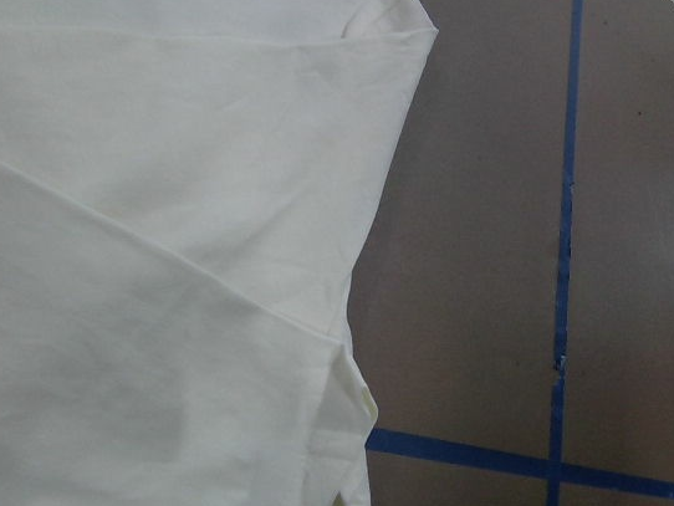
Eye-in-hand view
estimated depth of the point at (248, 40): 26.5 centimetres
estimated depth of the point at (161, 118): 23.5 centimetres
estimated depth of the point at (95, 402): 19.9 centimetres
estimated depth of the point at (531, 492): 29.6 centimetres
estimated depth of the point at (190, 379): 21.7 centimetres
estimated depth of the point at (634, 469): 34.2 centimetres
